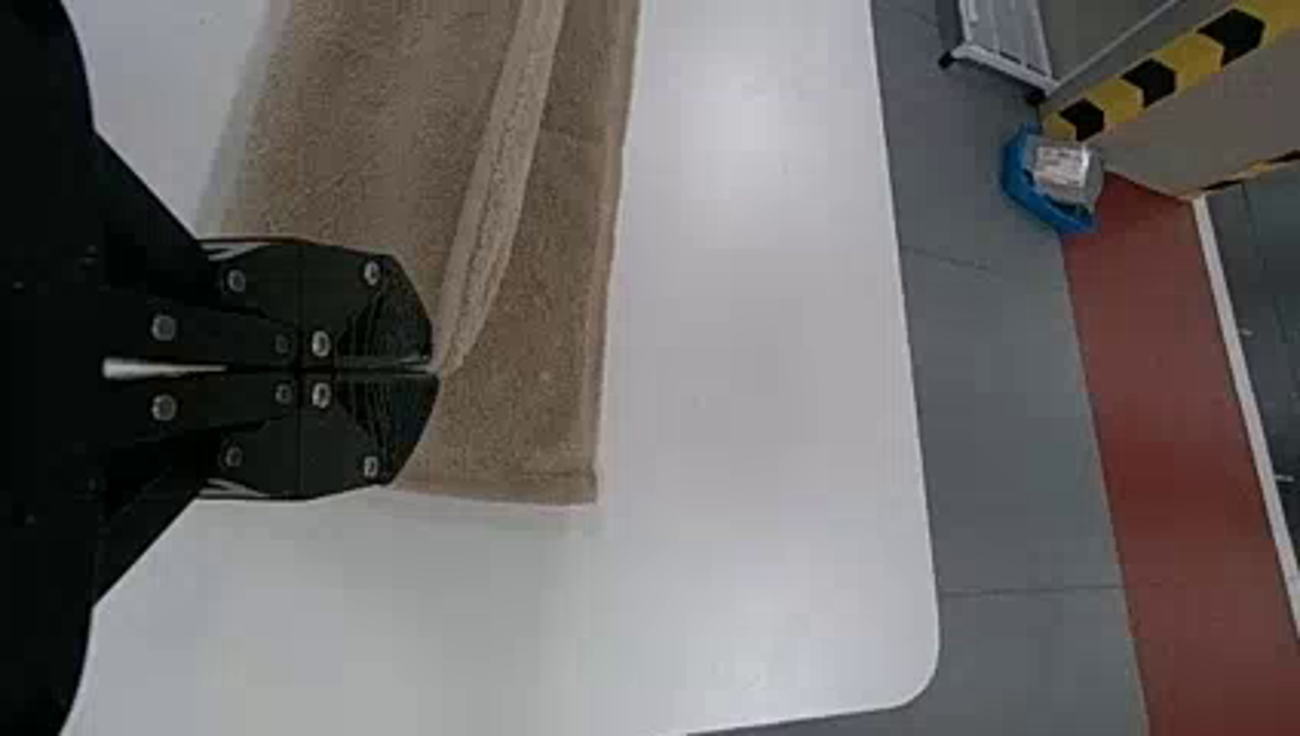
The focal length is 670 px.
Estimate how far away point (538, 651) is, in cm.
28.6
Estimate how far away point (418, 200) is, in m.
0.299
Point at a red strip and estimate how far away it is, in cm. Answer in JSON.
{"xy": [1194, 535], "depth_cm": 192.4}
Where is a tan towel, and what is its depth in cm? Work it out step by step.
Location: (436, 154)
Edge pixels: (228, 220), (610, 254)
Apparent span = sqrt((610 - 228)^2 + (254 - 220)^2) = 384 px
Real span ≈ 16.8 cm
Distance = focal length * real span / apparent span = 670 * 16.8 / 384 = 29.3 cm
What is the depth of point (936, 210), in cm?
176.1
